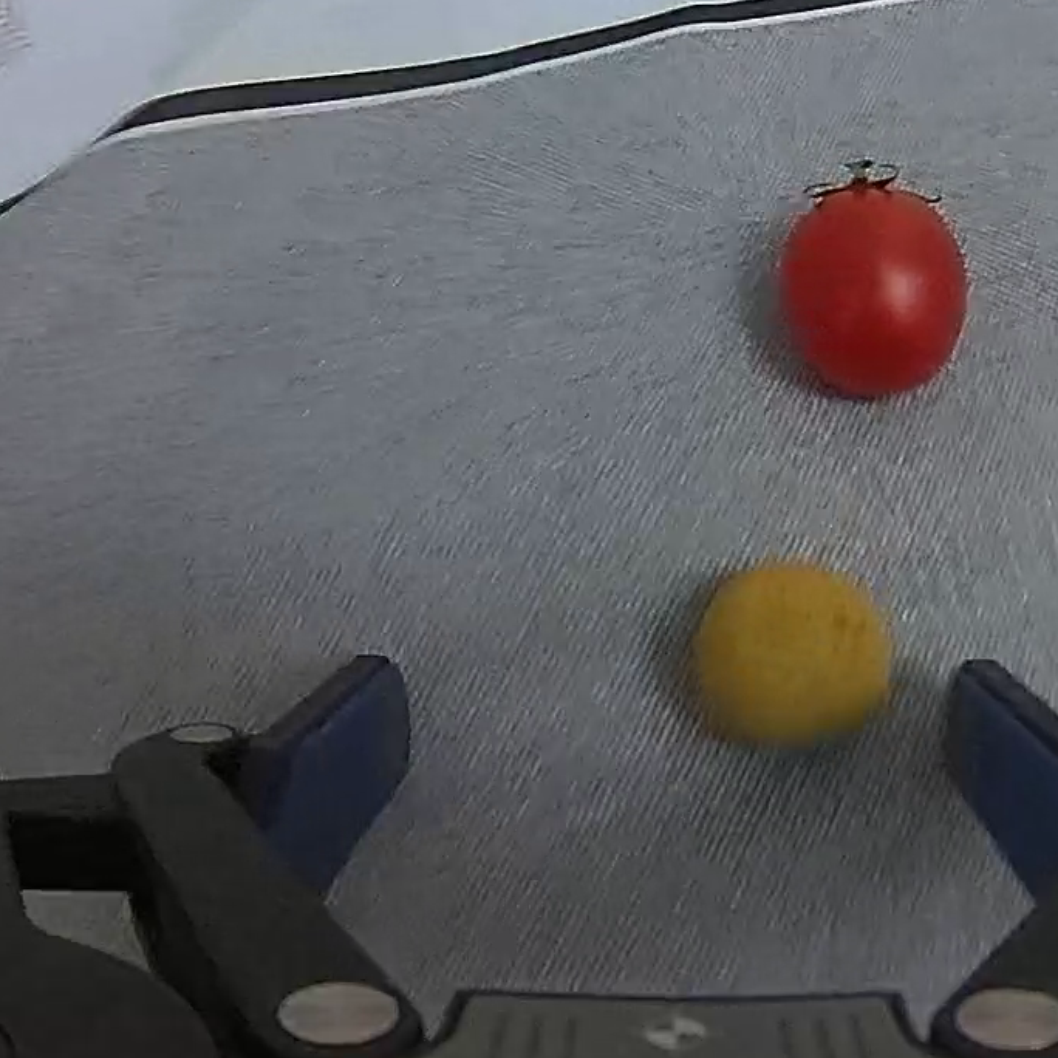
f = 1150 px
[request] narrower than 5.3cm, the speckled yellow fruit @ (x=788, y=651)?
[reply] Yep
